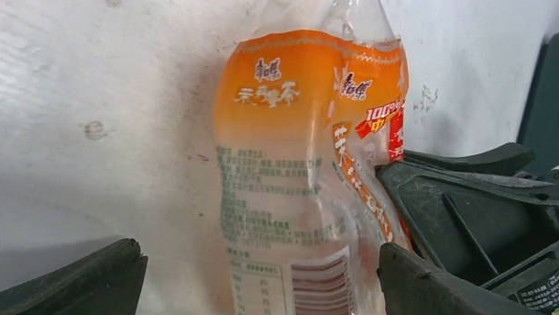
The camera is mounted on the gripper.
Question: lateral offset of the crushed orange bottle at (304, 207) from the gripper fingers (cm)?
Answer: Approximately 1.5 cm to the right.

